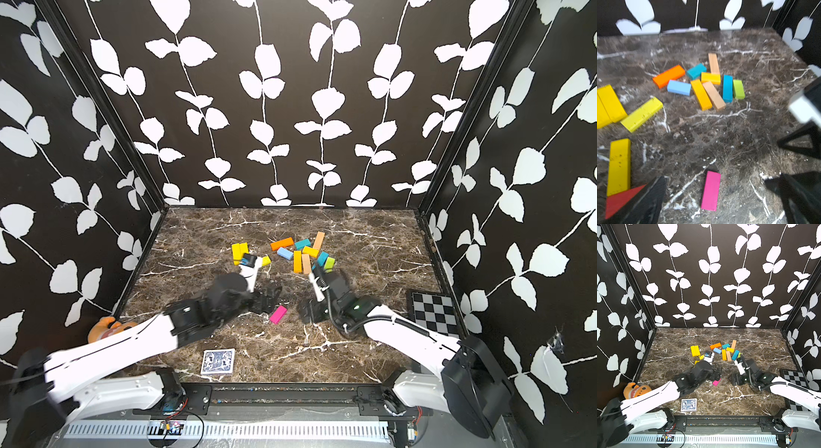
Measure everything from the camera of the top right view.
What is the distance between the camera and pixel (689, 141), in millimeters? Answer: approximately 303 mm
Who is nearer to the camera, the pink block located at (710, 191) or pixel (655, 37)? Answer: the pink block located at (710, 191)
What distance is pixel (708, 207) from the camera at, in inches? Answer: approximately 9.3 in
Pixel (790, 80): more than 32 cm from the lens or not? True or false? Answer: true
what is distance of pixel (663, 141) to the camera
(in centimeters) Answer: approximately 29.7 cm
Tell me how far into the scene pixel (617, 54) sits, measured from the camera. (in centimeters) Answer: approximately 39.9 cm
